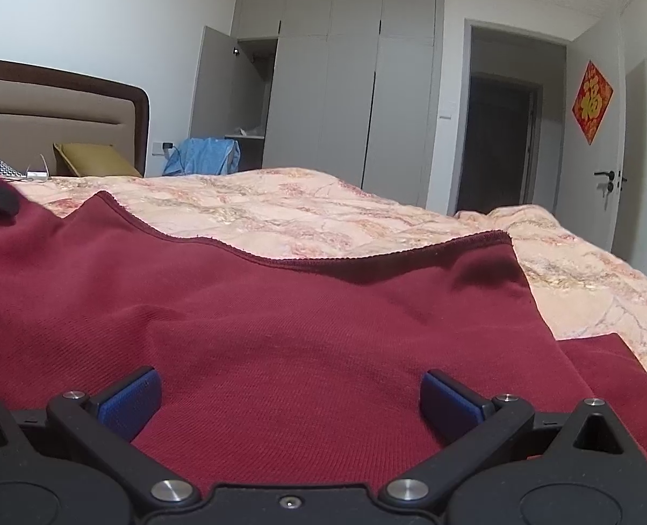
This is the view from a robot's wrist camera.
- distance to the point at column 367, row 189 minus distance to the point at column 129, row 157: 0.90 meters.
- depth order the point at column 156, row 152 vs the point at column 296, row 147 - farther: The point at column 296, row 147.
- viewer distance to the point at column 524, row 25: 2.39 meters.
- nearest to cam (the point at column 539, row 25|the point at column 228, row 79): The point at column 539, row 25.
